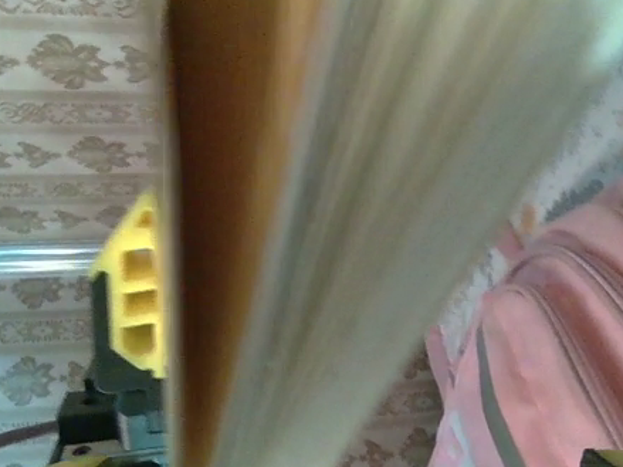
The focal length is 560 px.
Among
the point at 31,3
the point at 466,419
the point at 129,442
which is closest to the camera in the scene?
the point at 129,442

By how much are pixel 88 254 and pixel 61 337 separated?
0.125m

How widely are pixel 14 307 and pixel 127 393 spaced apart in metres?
0.729

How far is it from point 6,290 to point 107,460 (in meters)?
0.837

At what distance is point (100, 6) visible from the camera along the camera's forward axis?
1.656ft

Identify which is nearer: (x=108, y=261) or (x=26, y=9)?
(x=108, y=261)

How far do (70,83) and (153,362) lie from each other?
0.480 meters

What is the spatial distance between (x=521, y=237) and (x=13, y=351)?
2.242 ft

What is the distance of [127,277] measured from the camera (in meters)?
0.181

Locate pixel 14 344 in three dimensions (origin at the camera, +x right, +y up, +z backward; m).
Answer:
(-0.412, -0.155, -0.782)

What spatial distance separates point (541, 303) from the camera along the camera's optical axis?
304 mm

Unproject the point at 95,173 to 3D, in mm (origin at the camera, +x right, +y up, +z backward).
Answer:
(-265, 72, -703)

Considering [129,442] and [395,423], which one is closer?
[129,442]

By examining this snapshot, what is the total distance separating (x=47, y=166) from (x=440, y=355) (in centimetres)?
55.8

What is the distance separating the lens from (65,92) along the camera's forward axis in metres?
0.587

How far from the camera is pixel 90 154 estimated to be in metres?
0.671

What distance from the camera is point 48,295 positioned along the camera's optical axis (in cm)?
82.1

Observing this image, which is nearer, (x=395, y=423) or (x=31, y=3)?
(x=31, y=3)

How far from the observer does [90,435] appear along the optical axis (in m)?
0.200

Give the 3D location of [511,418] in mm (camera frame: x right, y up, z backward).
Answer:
(113, -104, -302)

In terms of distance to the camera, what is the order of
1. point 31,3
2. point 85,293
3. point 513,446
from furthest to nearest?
point 85,293, point 31,3, point 513,446

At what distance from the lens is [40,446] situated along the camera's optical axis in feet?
2.338

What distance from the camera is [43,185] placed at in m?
0.712
